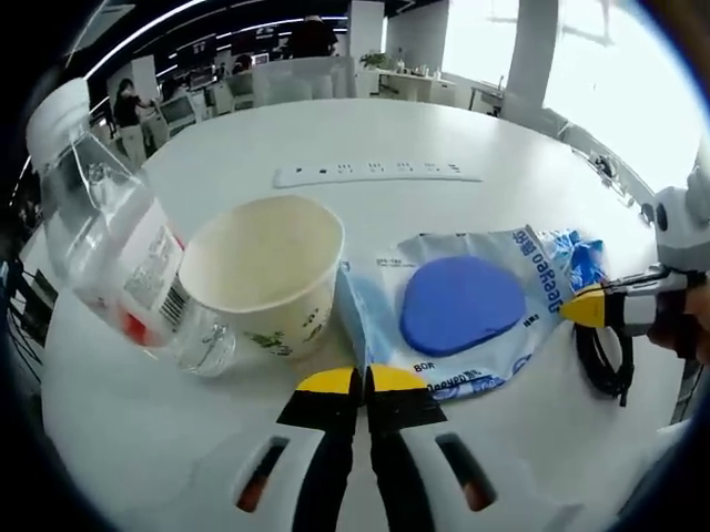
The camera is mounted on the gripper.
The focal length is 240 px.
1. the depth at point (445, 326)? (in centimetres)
Point (445, 326) sits about 14.6 cm away.
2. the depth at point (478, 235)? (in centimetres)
Point (478, 235) sits about 20.4 cm away.
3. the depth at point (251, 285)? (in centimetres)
Point (251, 285) sits about 12.0 cm away.
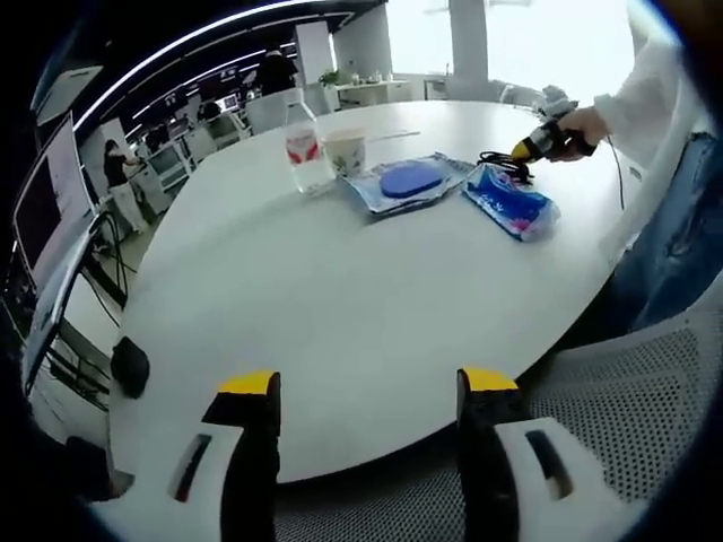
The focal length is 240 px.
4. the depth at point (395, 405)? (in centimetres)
Point (395, 405) sits about 15.3 cm away.
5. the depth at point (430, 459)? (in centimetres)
Point (430, 459) sits about 12.1 cm away.
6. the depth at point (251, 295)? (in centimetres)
Point (251, 295) sits about 24.0 cm away.
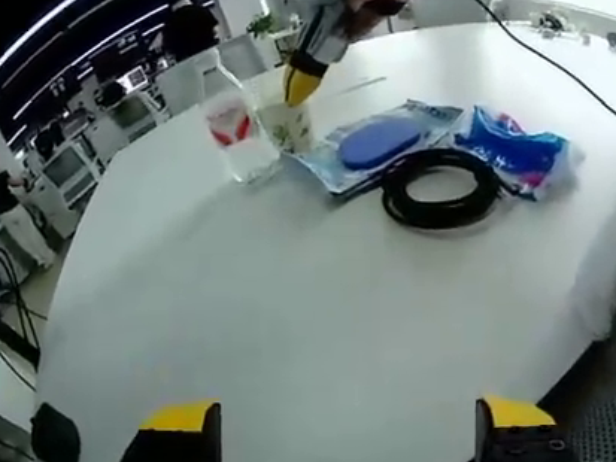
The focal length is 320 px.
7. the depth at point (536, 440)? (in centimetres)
Point (536, 440) sits about 5.9 cm away.
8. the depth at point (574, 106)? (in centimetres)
Point (574, 106) sits about 34.4 cm away.
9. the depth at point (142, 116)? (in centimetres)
Point (142, 116) sits about 244.5 cm away.
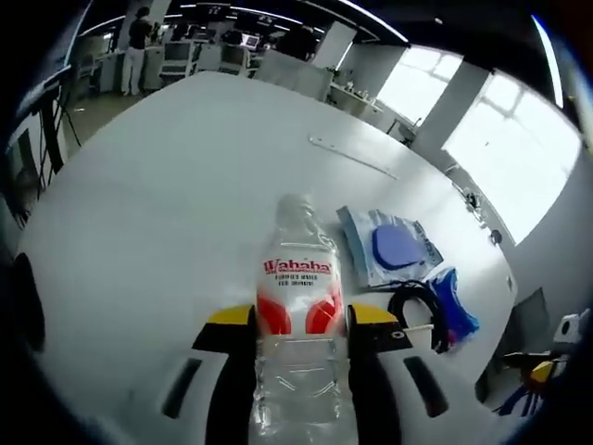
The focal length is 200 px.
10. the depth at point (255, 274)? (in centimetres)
Point (255, 274) sits about 17.2 cm away.
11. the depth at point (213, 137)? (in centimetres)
Point (213, 137) sits about 28.7 cm away.
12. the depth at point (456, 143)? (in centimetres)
Point (456, 143) sits about 197.2 cm away.
